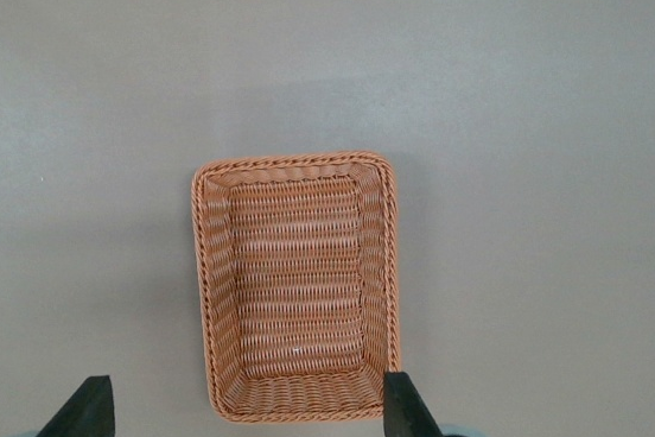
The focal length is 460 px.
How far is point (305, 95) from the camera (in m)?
0.580
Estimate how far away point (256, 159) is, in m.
0.541
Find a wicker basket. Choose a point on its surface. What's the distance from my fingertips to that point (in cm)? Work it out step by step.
Where the fingertips would meet: pixel (249, 381), depth ~ 16.4 cm
Wicker basket: pixel (296, 229), depth ~ 60.2 cm
Forward = object depth - fingertip depth = 60.2 - 16.4 = 43.8 cm
Right of the fingertips ~ 3.2 cm
Down from the fingertips ~ -4.0 cm
Distance = sqrt(forward**2 + right**2 + down**2) = sqrt(43.8**2 + 3.2**2 + (-4.0)**2) = 44.1 cm
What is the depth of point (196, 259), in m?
0.615
